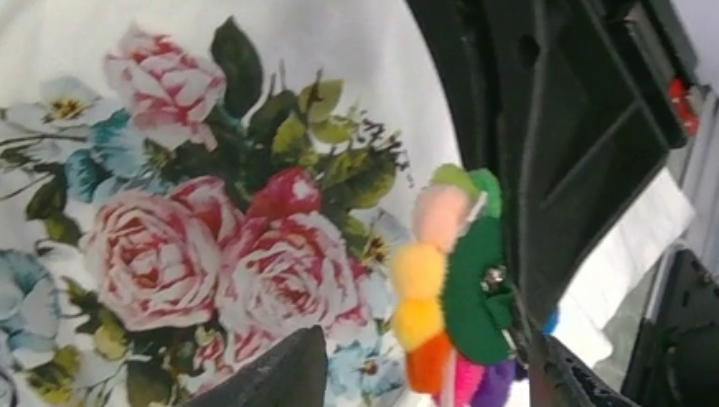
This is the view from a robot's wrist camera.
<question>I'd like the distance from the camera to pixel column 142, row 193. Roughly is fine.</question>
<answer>Pixel column 142, row 193 sits about 31 centimetres away.</answer>
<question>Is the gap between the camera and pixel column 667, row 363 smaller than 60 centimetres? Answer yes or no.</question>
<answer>Yes</answer>
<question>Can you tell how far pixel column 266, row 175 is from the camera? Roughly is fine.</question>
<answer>Looks like 35 centimetres.</answer>
